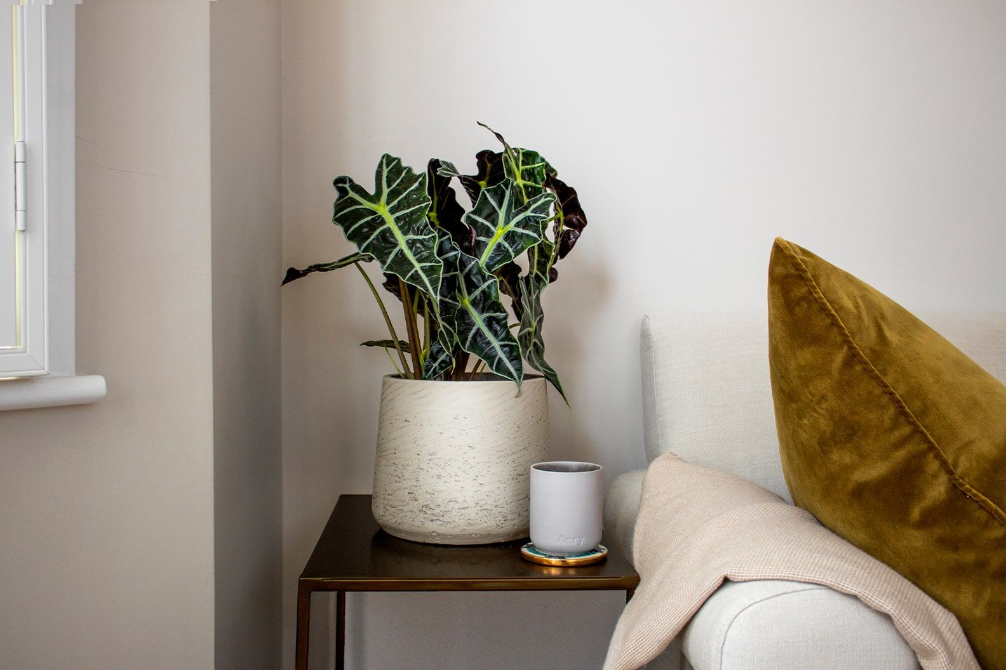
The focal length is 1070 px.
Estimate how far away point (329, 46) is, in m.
1.70
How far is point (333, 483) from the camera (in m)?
1.73
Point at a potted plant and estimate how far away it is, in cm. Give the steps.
Position in the image: (461, 335)
Edge pixels: (455, 542), (485, 127)
Span in pixels = sqrt((485 - 455)^2 + (542 - 127)^2) = 416 px
Physical span ≈ 53.0 cm
Distance from the camera = focal length * physical span / span in pixels = 1070 * 53.0 / 416 = 136.3 cm
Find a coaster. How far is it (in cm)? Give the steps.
Position in the image: (563, 559)
Edge pixels: (520, 556), (606, 556)
Span in pixels = 606 - 520 = 86 px
Physical span ≈ 10.7 cm
Distance from the camera = focal length * physical span / span in pixels = 1070 * 10.7 / 86 = 133.1 cm
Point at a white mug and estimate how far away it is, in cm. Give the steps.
Position in the image: (566, 506)
Edge pixels: (564, 554), (568, 461)
Span in pixels = sqrt((568 - 564)^2 + (554 - 461)^2) = 93 px
Physical span ≈ 11.5 cm
Distance from the camera = focal length * physical span / span in pixels = 1070 * 11.5 / 93 = 132.3 cm
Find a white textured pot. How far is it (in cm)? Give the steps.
Position in the image: (458, 459)
Edge pixels: (382, 525), (544, 380)
Span in pixels = sqrt((544 - 382)^2 + (525 - 380)^2) = 217 px
Physical span ≈ 27.7 cm
Distance from the camera = focal length * physical span / span in pixels = 1070 * 27.7 / 217 = 136.6 cm
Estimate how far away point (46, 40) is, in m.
1.10
